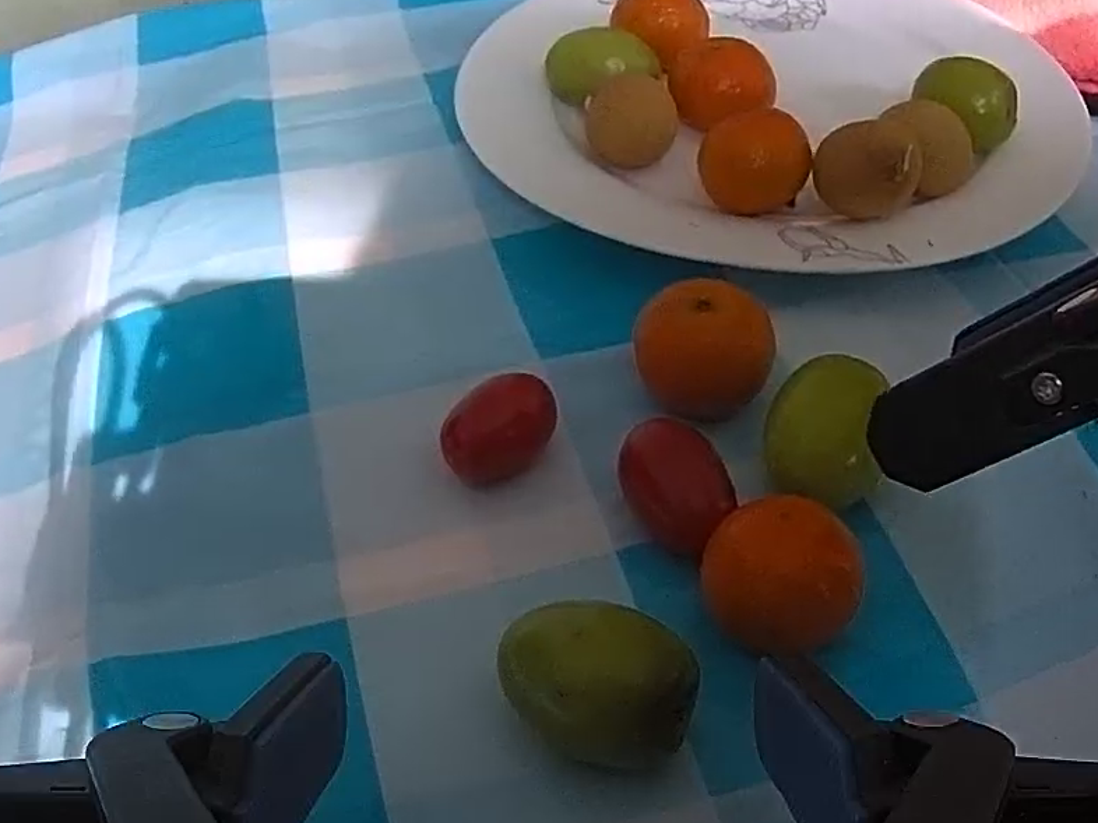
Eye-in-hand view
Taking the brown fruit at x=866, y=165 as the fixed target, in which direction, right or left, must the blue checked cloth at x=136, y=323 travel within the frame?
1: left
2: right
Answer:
2: right
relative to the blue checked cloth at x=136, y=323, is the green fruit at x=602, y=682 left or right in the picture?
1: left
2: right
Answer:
2: right
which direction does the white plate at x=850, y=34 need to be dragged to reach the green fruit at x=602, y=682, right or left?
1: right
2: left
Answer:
2: left
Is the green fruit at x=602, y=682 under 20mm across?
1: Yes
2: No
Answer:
2: No
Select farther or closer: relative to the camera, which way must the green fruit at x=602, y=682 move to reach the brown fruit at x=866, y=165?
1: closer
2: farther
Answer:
2: farther
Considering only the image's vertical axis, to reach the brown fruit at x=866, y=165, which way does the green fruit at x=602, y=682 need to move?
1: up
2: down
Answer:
1: up
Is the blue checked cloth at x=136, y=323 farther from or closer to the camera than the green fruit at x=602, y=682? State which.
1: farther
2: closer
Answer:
1: farther
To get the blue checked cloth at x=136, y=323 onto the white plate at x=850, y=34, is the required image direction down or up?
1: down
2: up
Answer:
2: up
